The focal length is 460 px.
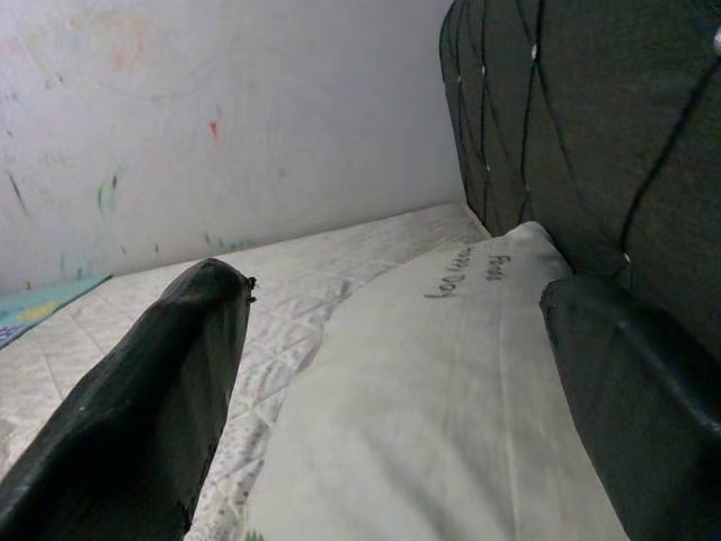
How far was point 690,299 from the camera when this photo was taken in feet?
1.03

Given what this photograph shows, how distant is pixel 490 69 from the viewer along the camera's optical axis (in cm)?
75.4

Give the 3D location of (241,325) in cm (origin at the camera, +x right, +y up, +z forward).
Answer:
(-2.5, -1.3, 9.7)

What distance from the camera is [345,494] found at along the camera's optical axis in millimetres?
264

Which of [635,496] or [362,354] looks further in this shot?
[362,354]

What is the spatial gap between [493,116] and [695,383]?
0.79m

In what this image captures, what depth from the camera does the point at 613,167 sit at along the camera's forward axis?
15.33 inches

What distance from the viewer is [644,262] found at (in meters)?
0.37

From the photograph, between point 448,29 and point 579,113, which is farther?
point 448,29

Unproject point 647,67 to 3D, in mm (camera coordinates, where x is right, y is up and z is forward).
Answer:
(195, 135, 316)

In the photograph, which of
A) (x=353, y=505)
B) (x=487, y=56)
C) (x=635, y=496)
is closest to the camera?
(x=635, y=496)

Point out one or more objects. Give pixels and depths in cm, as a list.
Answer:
- pillow (451, 372): 34.2 cm

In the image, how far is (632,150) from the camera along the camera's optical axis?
13.93 inches

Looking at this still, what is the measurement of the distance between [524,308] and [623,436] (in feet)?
1.15

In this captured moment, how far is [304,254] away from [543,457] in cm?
109.7

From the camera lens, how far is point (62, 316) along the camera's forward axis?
132.2 centimetres

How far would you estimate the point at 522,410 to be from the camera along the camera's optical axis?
11.39 inches

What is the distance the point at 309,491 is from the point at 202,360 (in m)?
0.23
